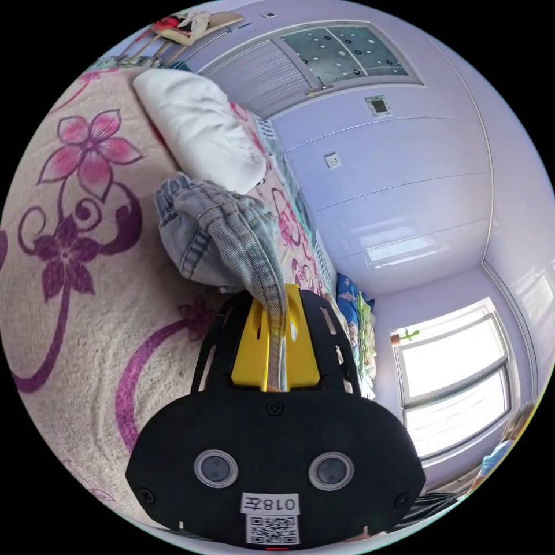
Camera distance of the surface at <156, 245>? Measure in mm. 167 millimeters
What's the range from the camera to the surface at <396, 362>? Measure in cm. 144.1 centimeters
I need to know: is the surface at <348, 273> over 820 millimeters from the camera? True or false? True
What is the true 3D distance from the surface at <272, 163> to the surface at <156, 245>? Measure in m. 0.824 meters
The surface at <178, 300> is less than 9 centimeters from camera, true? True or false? False
